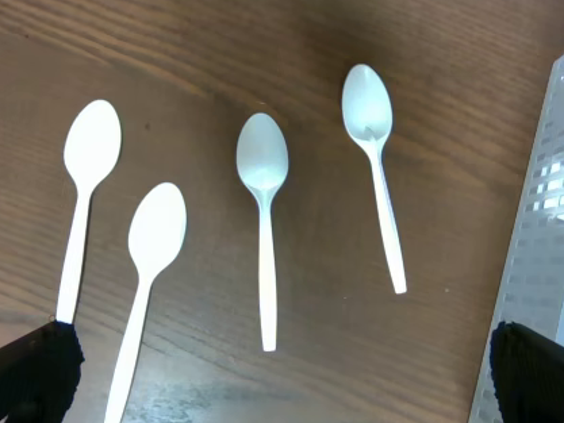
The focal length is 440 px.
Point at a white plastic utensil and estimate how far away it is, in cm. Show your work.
Location: (260, 152)
Edges: (262, 114), (262, 334)
Size in pixels = 334 - 114 = 220 px
Actual size ≈ 15.8 cm
Distance from the camera = focal length × actual size / size in pixels = 440 × 15.8 / 220 = 31.6 cm
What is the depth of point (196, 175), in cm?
31.6
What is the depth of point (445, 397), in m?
0.309
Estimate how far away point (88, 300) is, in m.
0.296
